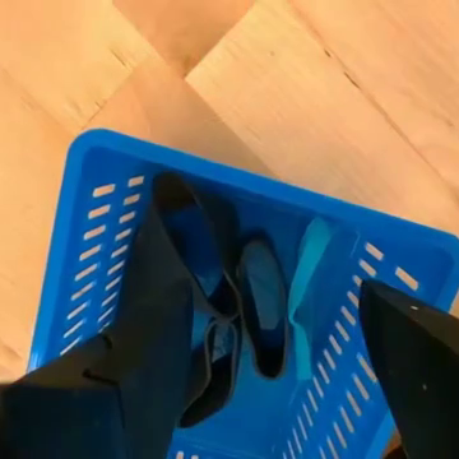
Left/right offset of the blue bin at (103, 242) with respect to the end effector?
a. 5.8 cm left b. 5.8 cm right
a. 5.8 cm left

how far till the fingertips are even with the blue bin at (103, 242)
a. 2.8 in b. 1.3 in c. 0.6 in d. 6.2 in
b. 1.3 in

